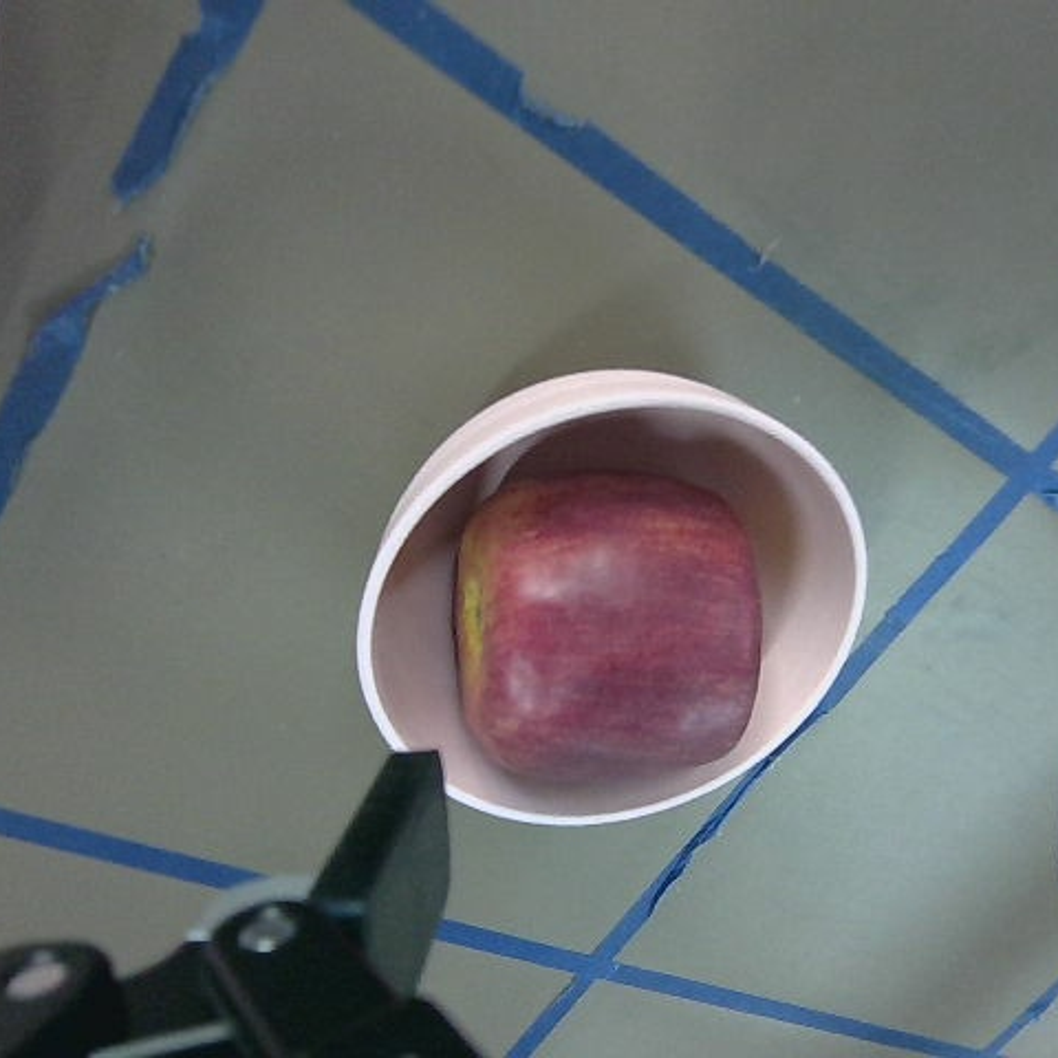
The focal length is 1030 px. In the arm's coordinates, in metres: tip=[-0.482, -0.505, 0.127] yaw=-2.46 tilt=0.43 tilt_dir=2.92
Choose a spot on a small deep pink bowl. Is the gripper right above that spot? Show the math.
Small deep pink bowl: pixel (799, 574)
Where the gripper would land: (628, 509)
Gap right in the picture ≈ 0.045 m
Gap up in the picture ≈ -0.032 m
Picture right, in the arm's axes = (cos(yaw), sin(yaw)) = (cos(-2.46), sin(-2.46)) = (-0.777, -0.630)
Picture up, in the arm's axes = (-sin(yaw), cos(yaw)) = (0.630, -0.777)
Move = gap right · picture right + gap up · picture up = 0.045 · (-0.777, -0.630) + (-0.032) · (0.630, -0.777) = (-0.055, -0.003) m
Goal = tip + move = (-0.482, -0.505) + (-0.055, -0.003) = (-0.537, -0.508) m
Length of the move = √((-0.055)² + (-0.003)²) = 0.055 m
Lined up (within 0.02 m)? 0.055 ≥ 0.02, so no
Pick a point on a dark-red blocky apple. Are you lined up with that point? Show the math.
Dark-red blocky apple: pixel (607, 605)
Where the gripper would land: (628, 509)
Gap right in the picture ≈ -0.009 m
Gap up in the picture ≈ -0.012 m
Picture right, in the arm's axes = (cos(yaw), sin(yaw)) = (cos(-2.46), sin(-2.46)) = (-0.777, -0.630)
Picture up, in the arm's axes = (-sin(yaw), cos(yaw)) = (0.630, -0.777)
Move = gap right · picture right + gap up · picture up = -0.009 · (-0.777, -0.630) + (-0.012) · (0.630, -0.777) = (-0.001, 0.015) m
Goal = tip + move = (-0.482, -0.505) + (-0.001, 0.015) = (-0.483, -0.490) m
Length of the move = √((-0.001)² + 0.015²) = 0.015 m
Lined up (within 0.02 m)? 0.015 < 0.02, so yes
